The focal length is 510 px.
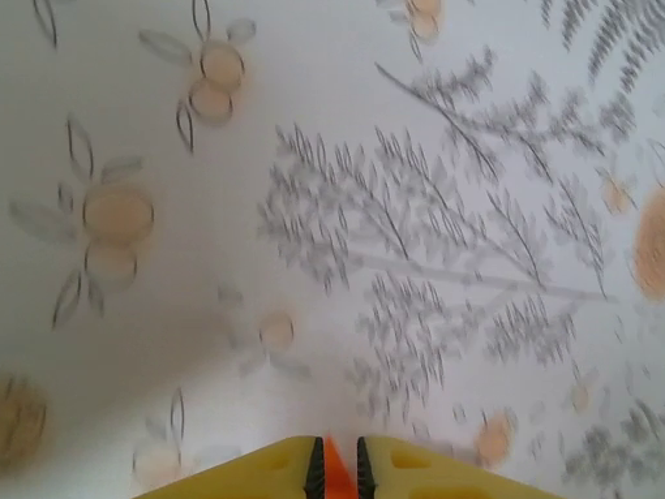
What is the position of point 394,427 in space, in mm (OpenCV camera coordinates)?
(17, 50, 139)

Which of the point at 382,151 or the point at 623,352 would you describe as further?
the point at 623,352

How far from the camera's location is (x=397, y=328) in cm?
13.7

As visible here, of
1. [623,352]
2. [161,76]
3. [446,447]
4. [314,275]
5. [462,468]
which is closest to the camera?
[462,468]

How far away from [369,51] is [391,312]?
0.218ft

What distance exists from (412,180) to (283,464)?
84 mm

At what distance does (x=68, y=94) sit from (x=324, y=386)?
0.084m

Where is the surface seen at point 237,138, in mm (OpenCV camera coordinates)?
(-20, -24, 110)

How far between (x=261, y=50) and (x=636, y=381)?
0.200 metres

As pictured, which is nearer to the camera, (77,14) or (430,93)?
(77,14)

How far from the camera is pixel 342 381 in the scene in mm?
128

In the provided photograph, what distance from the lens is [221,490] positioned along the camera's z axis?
0.226ft

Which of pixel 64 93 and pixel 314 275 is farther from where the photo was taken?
pixel 314 275

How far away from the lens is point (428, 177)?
140 millimetres

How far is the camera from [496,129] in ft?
0.502

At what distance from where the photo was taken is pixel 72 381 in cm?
9.5

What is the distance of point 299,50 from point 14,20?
0.055 metres

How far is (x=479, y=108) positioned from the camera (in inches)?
5.85

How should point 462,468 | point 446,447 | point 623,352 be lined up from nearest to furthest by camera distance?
point 462,468 → point 446,447 → point 623,352

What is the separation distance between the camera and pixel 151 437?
103 mm

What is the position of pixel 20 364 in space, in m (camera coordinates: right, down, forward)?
(-0.056, 0.021, 0.090)

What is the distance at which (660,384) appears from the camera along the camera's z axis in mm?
222
